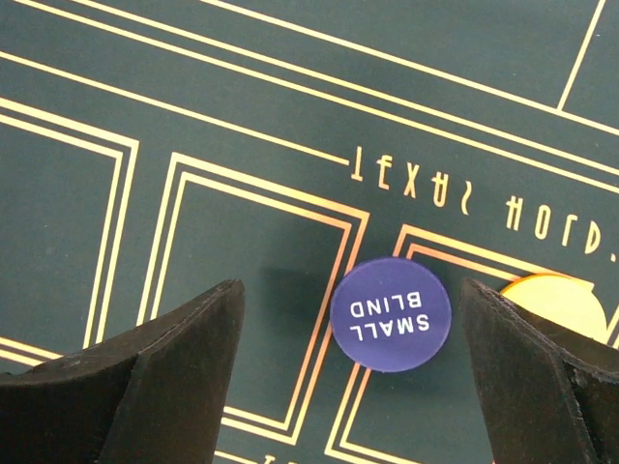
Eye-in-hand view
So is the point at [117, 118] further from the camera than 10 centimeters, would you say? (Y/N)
Y
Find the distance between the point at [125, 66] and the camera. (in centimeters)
Approximately 16.2 centimeters.
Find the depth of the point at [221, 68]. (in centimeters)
15.7 centimeters from the camera.
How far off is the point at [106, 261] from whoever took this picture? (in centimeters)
17.9 centimeters from the camera.
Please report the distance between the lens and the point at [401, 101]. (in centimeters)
The point at [401, 101] sits about 14.9 centimeters away.
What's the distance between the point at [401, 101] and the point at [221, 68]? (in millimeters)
~67 millimeters
